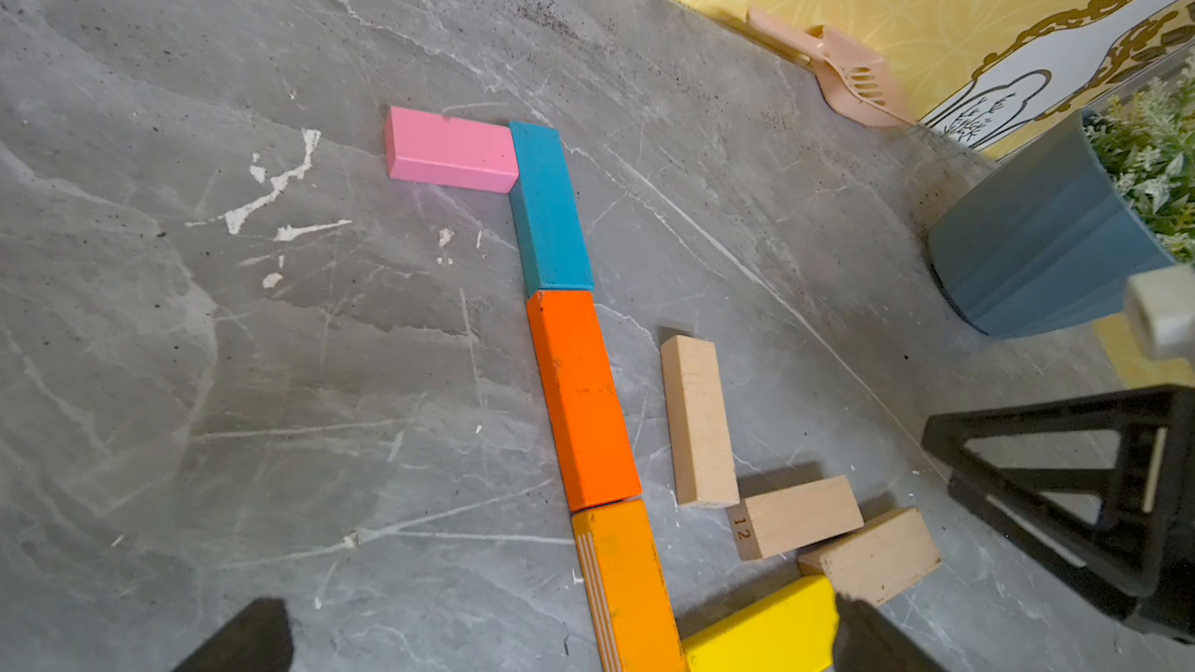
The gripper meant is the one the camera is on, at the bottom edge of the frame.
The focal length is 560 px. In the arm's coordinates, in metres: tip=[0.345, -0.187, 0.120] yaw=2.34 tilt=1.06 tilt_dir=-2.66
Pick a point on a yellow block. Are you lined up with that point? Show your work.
Yellow block: at (754, 654)
Spot straight below the gripper: (394, 642)
Gap right in the picture ≈ 0.141 m
Gap up in the picture ≈ -0.003 m
Picture right, in the arm's axes = (cos(yaw), sin(yaw)) = (cos(2.34), sin(2.34)) = (-0.696, 0.718)
Picture up, in the arm's axes = (-sin(yaw), cos(yaw)) = (-0.718, -0.696)
Move = gap right × picture right + gap up × picture up = 0.141 × (-0.696, 0.718) + (-0.003) × (-0.718, -0.696) = (-0.096, 0.103) m
New position = tip + move = (0.345, -0.187) + (-0.096, 0.103) = (0.249, -0.084) m
Length of the move = √((-0.096)² + 0.103²) = 0.141 m
Lined up (within 0.02 m)? 0.141 ≥ 0.02, so no
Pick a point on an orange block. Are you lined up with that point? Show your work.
Orange block: at (643, 665)
Spot straight below the gripper: (394, 642)
Gap right in the picture ≈ 0.089 m
Gap up in the picture ≈ -0.006 m
Picture right, in the arm's axes = (cos(yaw), sin(yaw)) = (cos(2.34), sin(2.34)) = (-0.696, 0.718)
Picture up, in the arm's axes = (-sin(yaw), cos(yaw)) = (-0.718, -0.696)
Move = gap right × picture right + gap up × picture up = 0.089 × (-0.696, 0.718) + (-0.006) × (-0.718, -0.696) = (-0.058, 0.068) m
New position = tip + move = (0.345, -0.187) + (-0.058, 0.068) = (0.287, -0.119) m
Length of the move = √((-0.058)² + 0.068²) = 0.089 m
Lined up (within 0.02 m)? 0.089 ≥ 0.02, so no
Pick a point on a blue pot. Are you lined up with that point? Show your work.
Blue pot: at (1043, 241)
Spot straight below the gripper: (394, 642)
Gap right in the picture ≈ 0.389 m
Gap up in the picture ≈ 0.225 m
Picture right, in the arm's axes = (cos(yaw), sin(yaw)) = (cos(2.34), sin(2.34)) = (-0.696, 0.718)
Picture up, in the arm's axes = (-sin(yaw), cos(yaw)) = (-0.718, -0.696)
Move = gap right × picture right + gap up × picture up = 0.389 × (-0.696, 0.718) + 0.225 × (-0.718, -0.696) = (-0.432, 0.123) m
New position = tip + move = (0.345, -0.187) + (-0.432, 0.123) = (-0.087, -0.064) m
Length of the move = √((-0.432)² + 0.123²) = 0.449 m
Lined up (within 0.02 m)? 0.449 ≥ 0.02, so no
